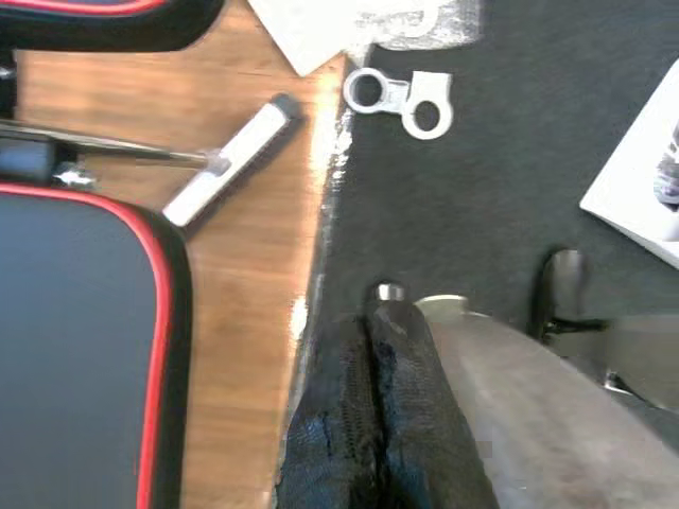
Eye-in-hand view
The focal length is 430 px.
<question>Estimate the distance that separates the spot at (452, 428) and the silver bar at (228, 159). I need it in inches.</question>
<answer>23.1 inches</answer>
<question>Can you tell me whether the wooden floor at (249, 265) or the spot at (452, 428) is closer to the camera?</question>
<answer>the spot at (452, 428)</answer>
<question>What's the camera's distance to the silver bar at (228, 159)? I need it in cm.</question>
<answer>59.8 centimeters</answer>
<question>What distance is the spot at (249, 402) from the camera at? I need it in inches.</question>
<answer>27.2 inches</answer>
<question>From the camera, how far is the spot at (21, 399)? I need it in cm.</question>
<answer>22.2 centimeters</answer>
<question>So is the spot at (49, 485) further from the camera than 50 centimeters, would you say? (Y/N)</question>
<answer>N</answer>
